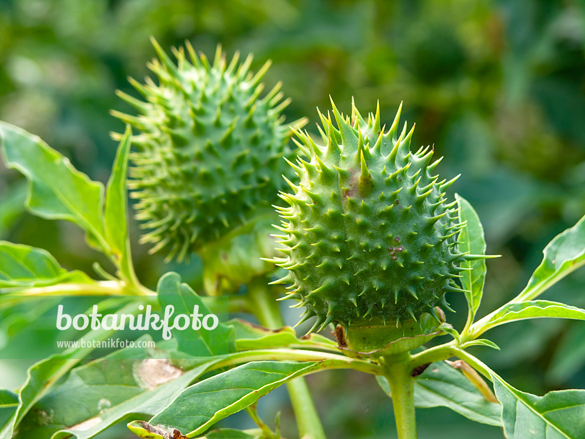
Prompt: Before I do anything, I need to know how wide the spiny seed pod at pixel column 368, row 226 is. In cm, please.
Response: 4.3 cm.

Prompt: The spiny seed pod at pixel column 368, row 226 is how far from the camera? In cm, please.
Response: 16.9 cm.

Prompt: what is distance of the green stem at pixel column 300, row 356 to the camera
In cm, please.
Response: 18.4 cm.

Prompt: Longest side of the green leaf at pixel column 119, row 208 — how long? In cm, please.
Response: 3.8 cm.

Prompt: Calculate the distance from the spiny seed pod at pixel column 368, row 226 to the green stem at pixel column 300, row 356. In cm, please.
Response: 3.4 cm.

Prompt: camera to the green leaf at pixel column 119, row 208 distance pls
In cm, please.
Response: 21.9 cm.

